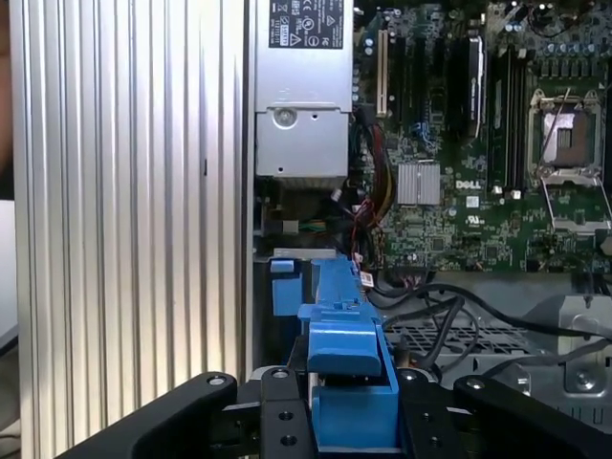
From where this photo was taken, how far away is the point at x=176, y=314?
42.5 centimeters
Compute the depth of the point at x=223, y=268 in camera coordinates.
42.8 centimeters
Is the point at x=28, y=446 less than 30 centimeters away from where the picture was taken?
nope
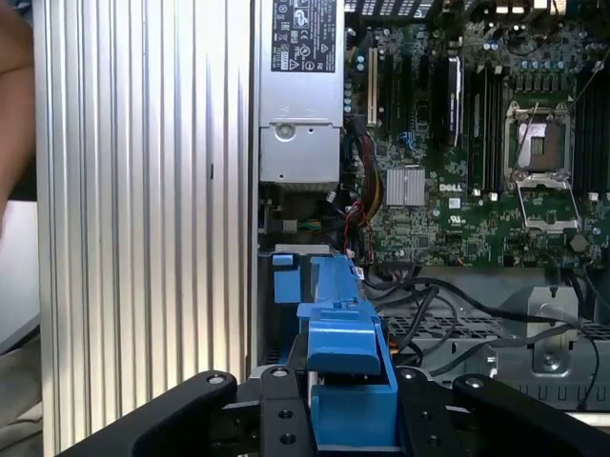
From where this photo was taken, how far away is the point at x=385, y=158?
43.8 centimeters
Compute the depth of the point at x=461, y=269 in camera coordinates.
45.7 centimeters
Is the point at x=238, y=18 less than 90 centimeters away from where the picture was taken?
yep
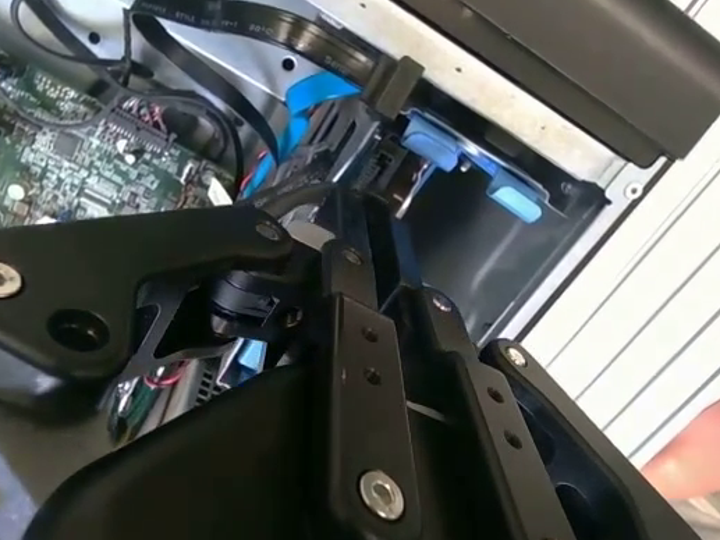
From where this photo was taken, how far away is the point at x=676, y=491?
55.4 centimeters
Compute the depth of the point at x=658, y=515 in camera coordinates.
9.1 centimeters
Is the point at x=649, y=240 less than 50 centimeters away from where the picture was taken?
yep
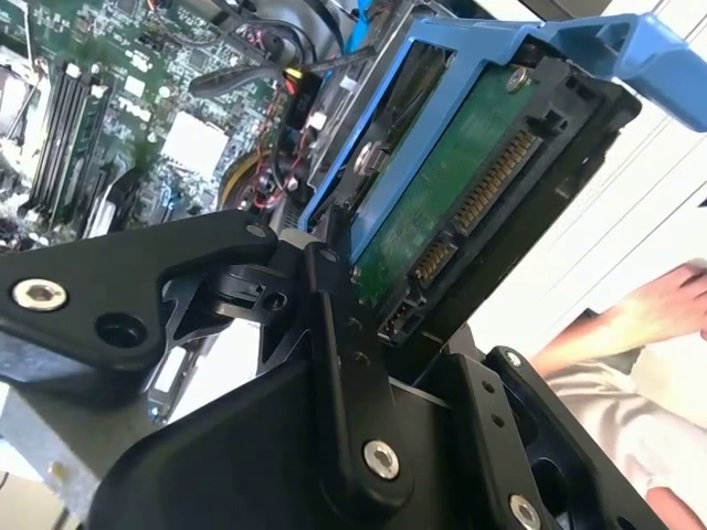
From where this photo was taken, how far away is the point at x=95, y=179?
38.5 centimeters
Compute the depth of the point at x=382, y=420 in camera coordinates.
7.3 centimeters
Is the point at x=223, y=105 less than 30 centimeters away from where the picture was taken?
nope
